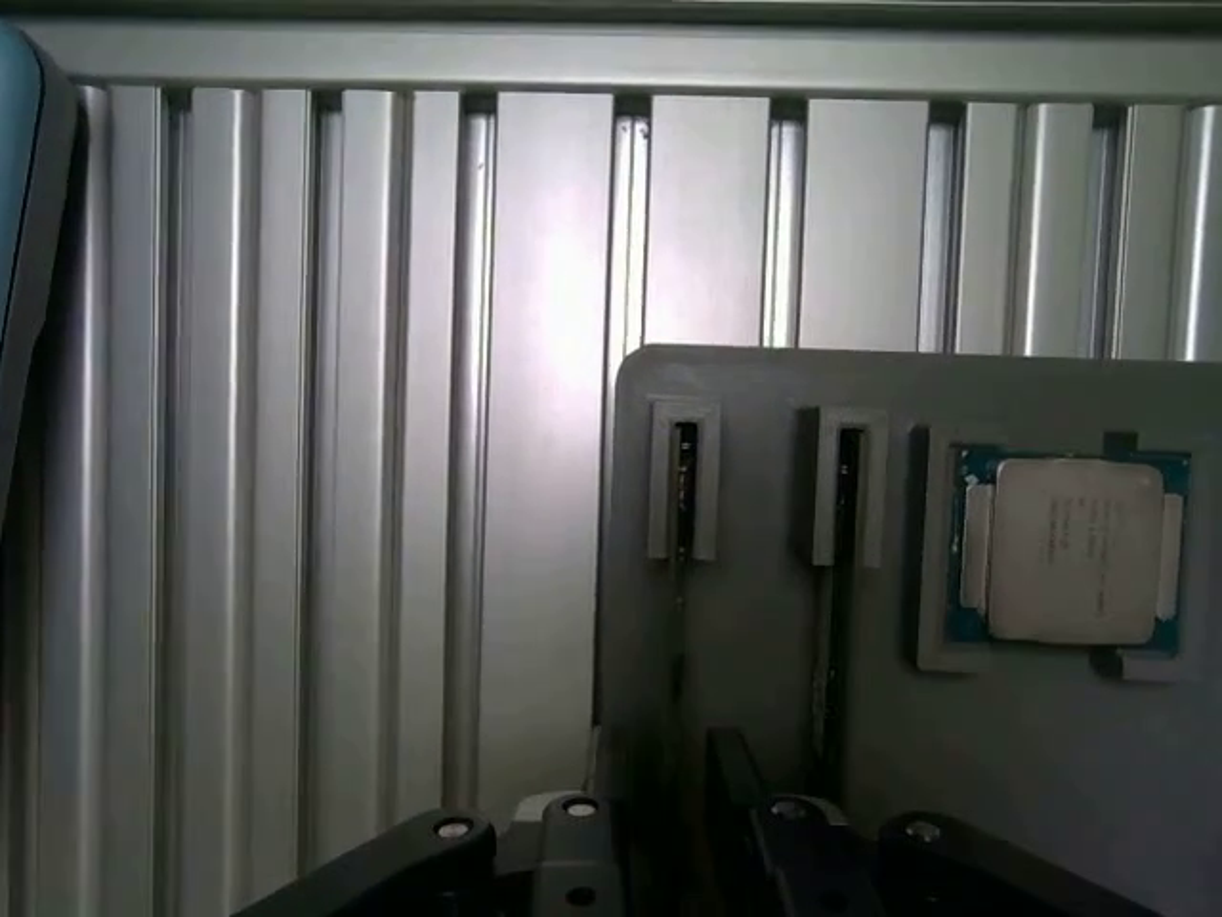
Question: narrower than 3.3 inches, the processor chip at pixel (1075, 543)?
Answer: yes

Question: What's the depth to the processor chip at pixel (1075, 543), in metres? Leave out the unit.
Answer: 0.168

